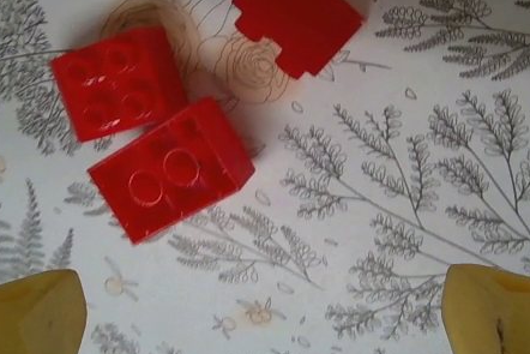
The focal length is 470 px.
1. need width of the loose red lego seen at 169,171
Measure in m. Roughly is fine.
About 0.03 meters.
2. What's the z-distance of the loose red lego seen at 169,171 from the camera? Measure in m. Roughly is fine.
Close to 0.16 meters.
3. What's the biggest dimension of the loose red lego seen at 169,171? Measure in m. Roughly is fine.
Maybe 0.05 meters.
